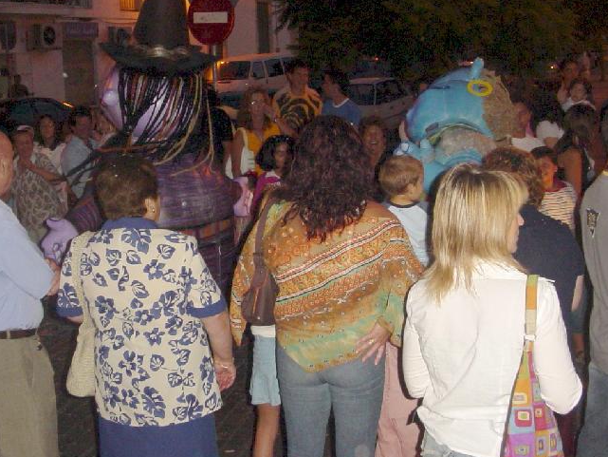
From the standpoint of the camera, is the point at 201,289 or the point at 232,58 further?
the point at 232,58

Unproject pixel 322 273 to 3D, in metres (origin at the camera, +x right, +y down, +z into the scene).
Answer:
(0.07, 0.17, 3.24)

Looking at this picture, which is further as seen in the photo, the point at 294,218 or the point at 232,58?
the point at 232,58

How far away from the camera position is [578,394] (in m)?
2.54

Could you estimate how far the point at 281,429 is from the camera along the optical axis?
513 centimetres

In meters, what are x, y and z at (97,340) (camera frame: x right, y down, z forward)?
(-0.82, 0.44, 3.41)

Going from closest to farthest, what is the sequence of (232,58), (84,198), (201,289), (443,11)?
(201,289) < (84,198) < (443,11) < (232,58)

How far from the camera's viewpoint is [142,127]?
14.4ft

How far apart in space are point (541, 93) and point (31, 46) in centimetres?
1925

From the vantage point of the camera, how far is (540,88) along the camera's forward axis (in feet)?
27.1

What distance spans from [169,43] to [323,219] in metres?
1.75

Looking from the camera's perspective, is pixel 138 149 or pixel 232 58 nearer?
pixel 138 149

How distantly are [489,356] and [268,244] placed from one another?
1143mm

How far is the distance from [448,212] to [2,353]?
6.44 feet

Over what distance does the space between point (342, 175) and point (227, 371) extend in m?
0.98

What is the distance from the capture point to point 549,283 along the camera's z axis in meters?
2.51

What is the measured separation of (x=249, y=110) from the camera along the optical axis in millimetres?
7010

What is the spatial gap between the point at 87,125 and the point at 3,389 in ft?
15.9

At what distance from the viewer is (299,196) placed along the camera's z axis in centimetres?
332

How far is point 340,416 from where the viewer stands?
3.37 meters

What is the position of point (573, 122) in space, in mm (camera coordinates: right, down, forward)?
(1840, -726, 5837)

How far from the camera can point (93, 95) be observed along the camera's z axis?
88.7 feet

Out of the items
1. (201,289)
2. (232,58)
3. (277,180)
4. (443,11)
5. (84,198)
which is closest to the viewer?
(201,289)
